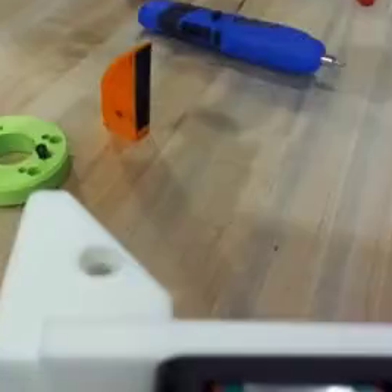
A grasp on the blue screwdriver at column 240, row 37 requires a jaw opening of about 1.8 in.
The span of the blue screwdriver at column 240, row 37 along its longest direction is 8.0 in.
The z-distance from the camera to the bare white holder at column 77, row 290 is 4.8 in.
